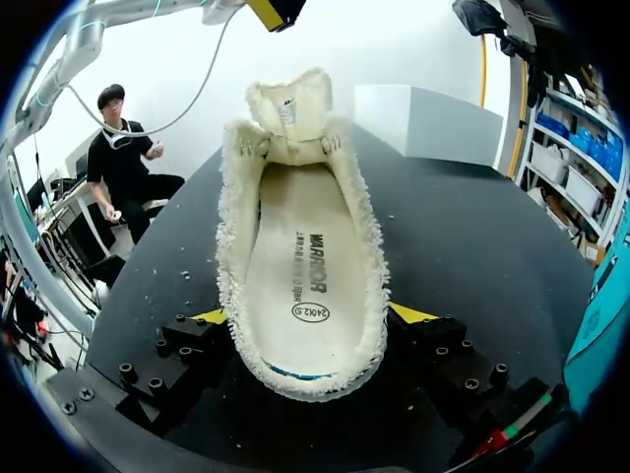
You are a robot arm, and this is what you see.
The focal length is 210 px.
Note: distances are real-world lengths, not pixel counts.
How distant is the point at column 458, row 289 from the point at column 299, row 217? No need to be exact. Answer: Roughly 13 centimetres
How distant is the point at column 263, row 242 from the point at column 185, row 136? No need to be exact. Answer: Roughly 159 centimetres
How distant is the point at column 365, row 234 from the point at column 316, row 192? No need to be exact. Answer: Roughly 7 centimetres
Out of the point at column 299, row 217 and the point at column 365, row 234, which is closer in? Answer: The point at column 365, row 234
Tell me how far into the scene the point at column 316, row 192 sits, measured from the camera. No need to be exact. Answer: Roughly 16 centimetres
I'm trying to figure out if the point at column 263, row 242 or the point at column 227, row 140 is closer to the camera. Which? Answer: The point at column 227, row 140
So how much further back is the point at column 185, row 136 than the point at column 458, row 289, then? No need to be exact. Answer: Roughly 106 centimetres
